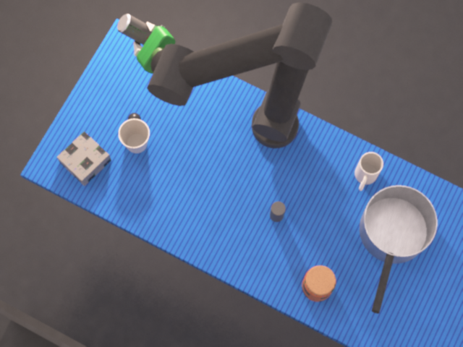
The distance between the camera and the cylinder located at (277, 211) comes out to 2.6 metres.
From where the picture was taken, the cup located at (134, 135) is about 2.7 metres away.
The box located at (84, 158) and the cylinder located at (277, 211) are 0.6 metres apart.
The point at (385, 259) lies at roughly 2.5 metres from the camera.
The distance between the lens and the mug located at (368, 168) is 2.7 metres.
